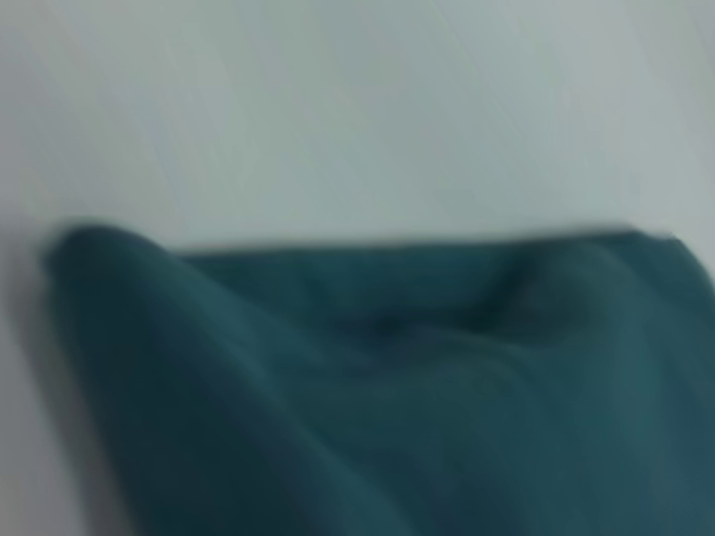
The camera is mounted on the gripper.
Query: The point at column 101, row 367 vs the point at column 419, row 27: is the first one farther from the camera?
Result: No
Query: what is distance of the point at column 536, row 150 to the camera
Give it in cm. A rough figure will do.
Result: 42
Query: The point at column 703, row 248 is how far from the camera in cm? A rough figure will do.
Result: 48
